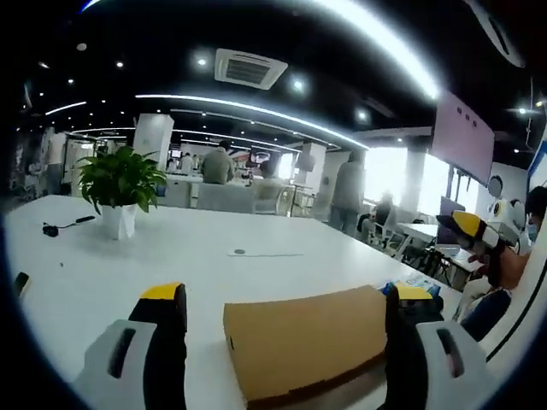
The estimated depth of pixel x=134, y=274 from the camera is 0.281 m.
